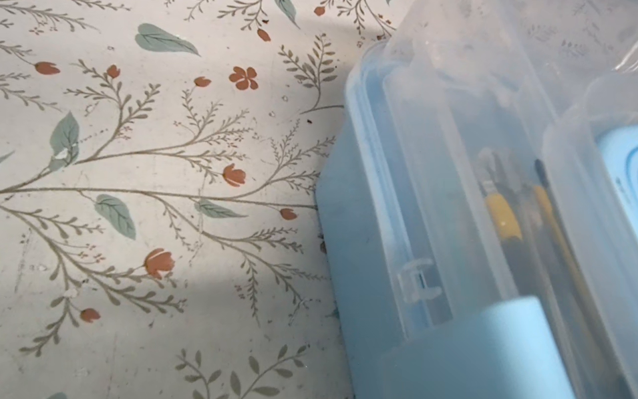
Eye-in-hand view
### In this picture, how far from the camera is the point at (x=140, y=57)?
23.7 cm

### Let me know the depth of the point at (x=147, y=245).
19.2 cm

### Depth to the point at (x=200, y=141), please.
22.4 cm

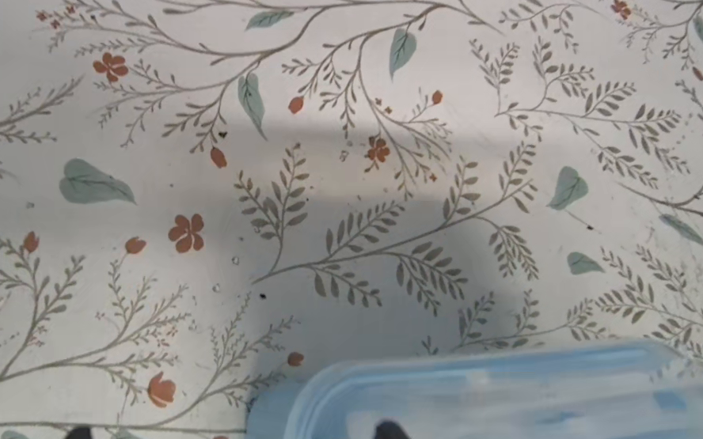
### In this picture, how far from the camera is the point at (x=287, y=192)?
25.5 cm

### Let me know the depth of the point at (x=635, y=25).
39.6 cm

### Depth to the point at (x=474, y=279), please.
29.2 cm

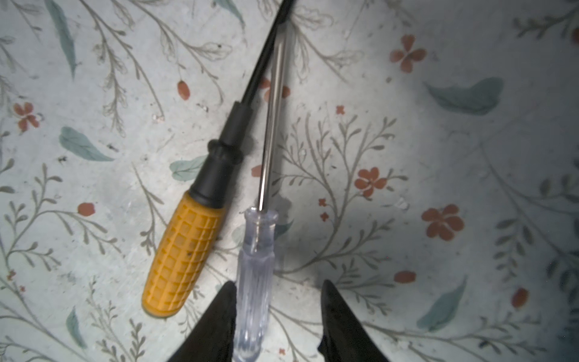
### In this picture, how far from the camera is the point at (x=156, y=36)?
9.2 cm

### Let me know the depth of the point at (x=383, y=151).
8.8 cm

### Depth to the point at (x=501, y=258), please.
8.9 cm

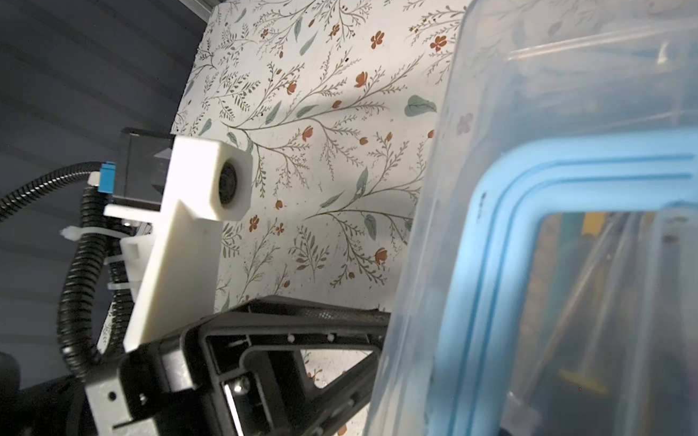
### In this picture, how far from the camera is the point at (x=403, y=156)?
29.2 cm

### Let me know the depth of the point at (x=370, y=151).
31.8 cm

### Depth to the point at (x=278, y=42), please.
47.6 cm

